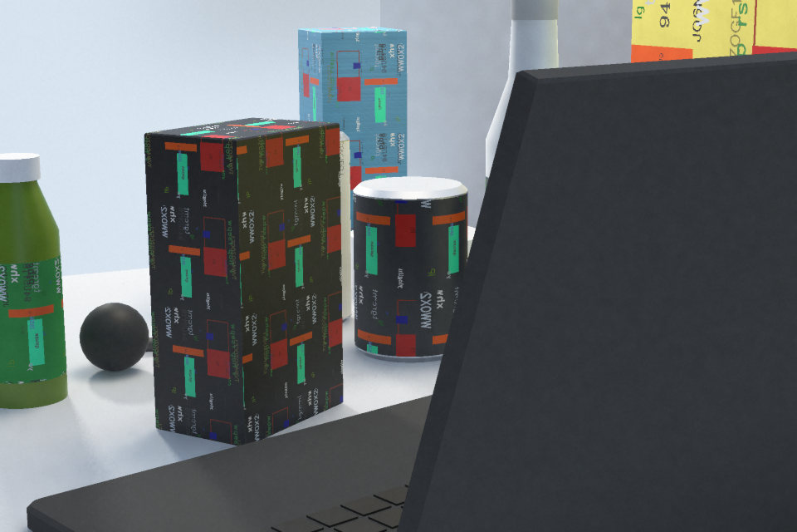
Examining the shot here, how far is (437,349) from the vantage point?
908 millimetres

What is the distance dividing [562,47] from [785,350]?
5246 mm

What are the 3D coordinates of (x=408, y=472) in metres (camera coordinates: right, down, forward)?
(0.005, 0.098, 0.675)

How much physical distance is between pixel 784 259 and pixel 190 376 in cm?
36.4

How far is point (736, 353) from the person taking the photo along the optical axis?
0.51 m

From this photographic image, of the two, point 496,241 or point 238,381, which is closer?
point 496,241

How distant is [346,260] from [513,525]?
1.808 ft

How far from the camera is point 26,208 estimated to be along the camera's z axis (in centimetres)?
80.3

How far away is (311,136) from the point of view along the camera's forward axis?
77.1 cm

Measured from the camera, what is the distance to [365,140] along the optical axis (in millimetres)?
1141

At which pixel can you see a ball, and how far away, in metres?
(114, 337), 0.871 metres

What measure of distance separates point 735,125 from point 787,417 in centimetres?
16.7

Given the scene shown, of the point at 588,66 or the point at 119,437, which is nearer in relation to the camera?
the point at 588,66

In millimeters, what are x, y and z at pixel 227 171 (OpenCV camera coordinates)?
(-86, -48, 722)

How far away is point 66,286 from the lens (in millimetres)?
1137

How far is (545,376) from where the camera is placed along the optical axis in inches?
17.08

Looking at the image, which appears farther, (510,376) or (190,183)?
(190,183)

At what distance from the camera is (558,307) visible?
0.42 metres

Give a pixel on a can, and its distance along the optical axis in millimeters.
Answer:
(408, 265), 893 millimeters
